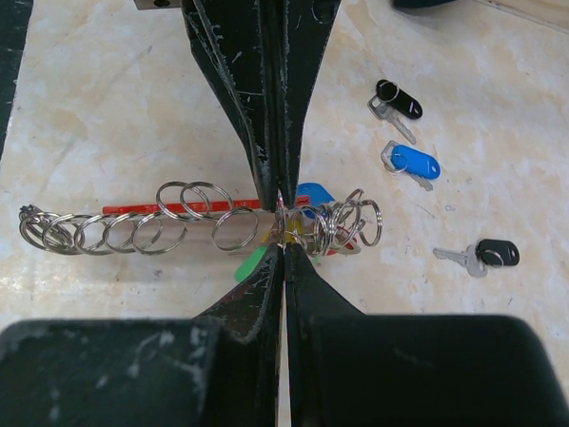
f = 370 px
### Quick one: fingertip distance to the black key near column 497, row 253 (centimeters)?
approx. 22.5 cm

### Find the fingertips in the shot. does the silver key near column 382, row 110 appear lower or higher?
higher

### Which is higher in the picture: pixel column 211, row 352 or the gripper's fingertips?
the gripper's fingertips

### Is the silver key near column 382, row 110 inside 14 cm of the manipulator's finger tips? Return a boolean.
false

